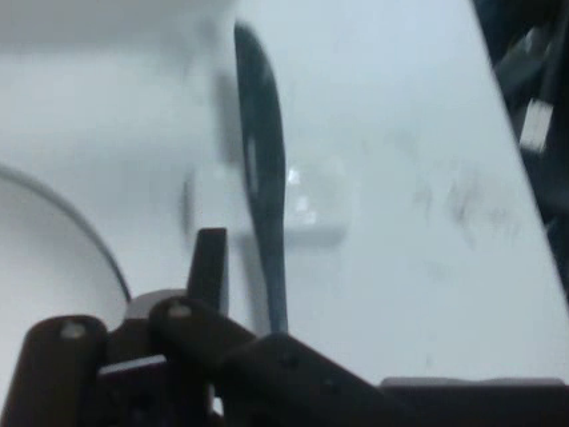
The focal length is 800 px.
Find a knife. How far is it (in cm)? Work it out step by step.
Pixel: (256, 80)
Endpoints: (246, 178), (284, 175)
Apparent span = √((284 - 246)² + (178 - 175)²) = 38 px
True span ≈ 1.7 cm
Distance = focal length × true span / apparent span = 800 × 1.7 / 38 = 35.8 cm
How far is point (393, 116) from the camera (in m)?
0.386
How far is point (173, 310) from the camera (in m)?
0.129
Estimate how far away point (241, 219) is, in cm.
34.6
